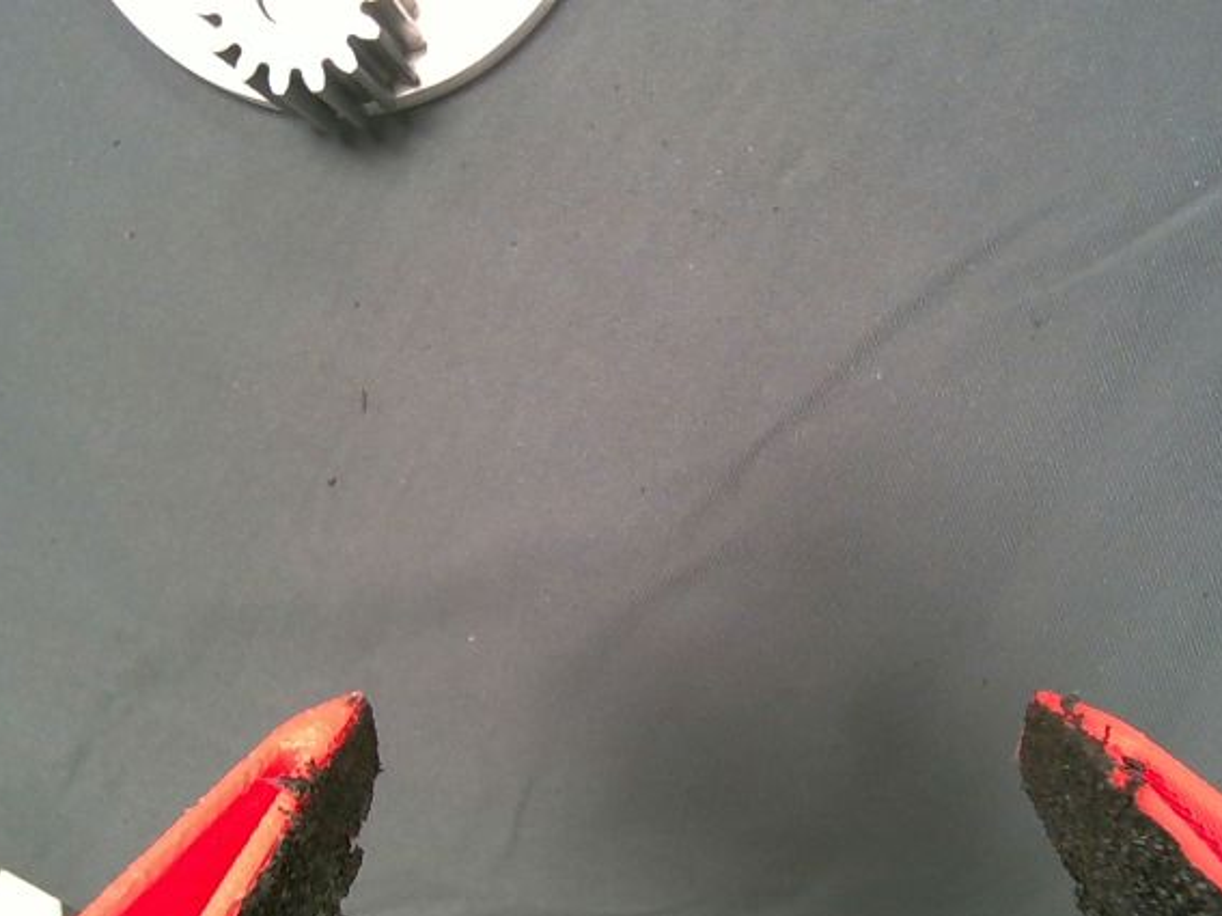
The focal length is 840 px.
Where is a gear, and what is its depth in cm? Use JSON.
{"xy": [326, 59], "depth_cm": 18.0}
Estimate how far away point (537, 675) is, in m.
0.221
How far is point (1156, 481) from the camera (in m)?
0.206
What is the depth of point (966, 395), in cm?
20.6
